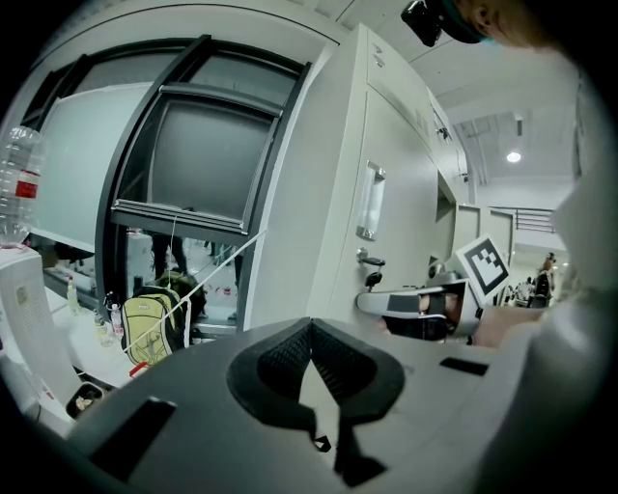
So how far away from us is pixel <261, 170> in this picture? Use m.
Its depth is about 0.753 metres.
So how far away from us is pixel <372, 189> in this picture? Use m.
Its depth is about 0.185 metres.
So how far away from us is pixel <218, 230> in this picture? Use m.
Its depth is about 0.715 metres.
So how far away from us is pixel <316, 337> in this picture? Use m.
Its depth is about 0.093 metres.
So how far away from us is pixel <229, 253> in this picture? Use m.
Its depth is about 0.808 metres.
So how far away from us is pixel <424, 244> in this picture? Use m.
Its depth is about 0.277 metres.
